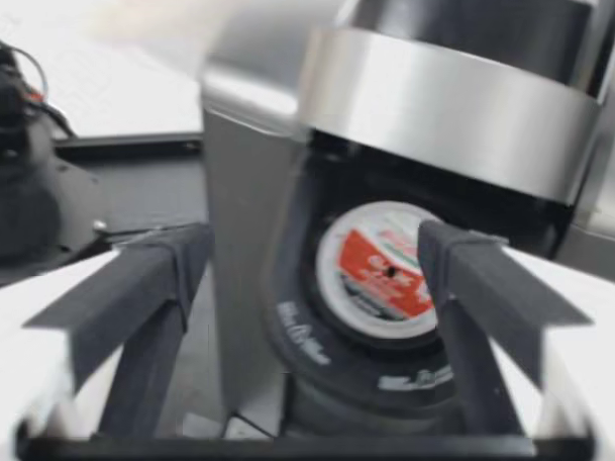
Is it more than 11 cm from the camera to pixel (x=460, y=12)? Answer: yes
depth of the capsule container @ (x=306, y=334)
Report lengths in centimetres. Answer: about 23.5 cm
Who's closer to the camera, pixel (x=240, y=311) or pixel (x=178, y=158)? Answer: pixel (x=240, y=311)
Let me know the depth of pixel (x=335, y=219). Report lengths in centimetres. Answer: about 23.0 cm
